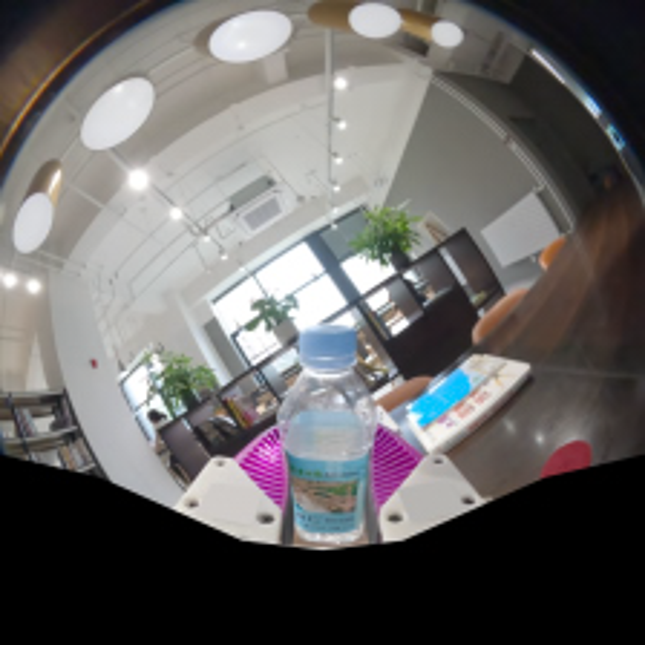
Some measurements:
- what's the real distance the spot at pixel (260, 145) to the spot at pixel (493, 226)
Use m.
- 3.704 m
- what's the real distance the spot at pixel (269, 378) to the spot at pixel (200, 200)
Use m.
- 3.262 m
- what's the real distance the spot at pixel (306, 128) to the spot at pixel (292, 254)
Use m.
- 3.367 m
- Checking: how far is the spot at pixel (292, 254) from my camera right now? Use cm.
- 611.9 cm
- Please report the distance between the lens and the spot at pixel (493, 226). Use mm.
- 2933 mm
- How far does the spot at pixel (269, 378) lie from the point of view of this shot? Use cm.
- 162.1 cm
